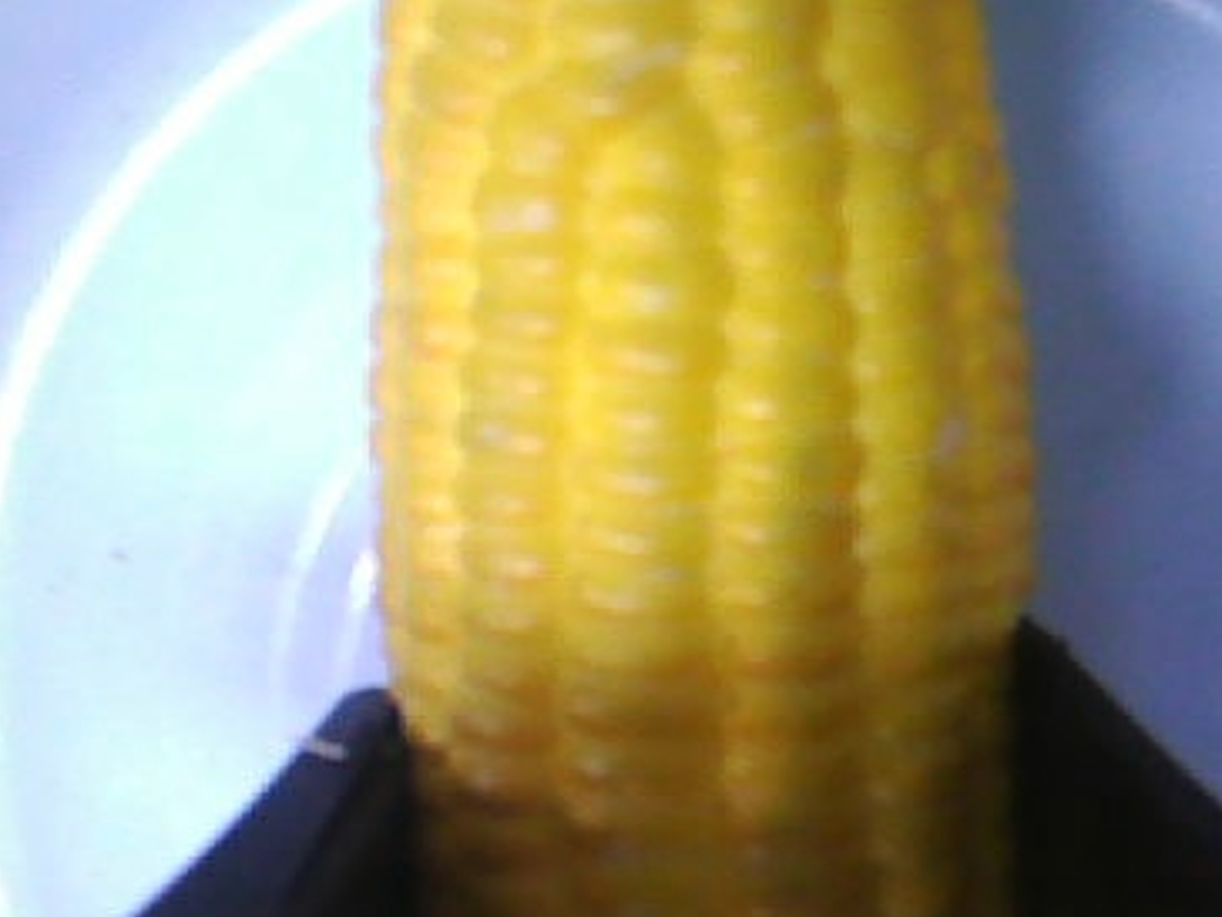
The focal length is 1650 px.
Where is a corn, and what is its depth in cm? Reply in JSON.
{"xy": [710, 468], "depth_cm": 9.9}
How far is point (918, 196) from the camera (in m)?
0.104
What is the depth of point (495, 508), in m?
0.102
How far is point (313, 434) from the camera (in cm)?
15.9
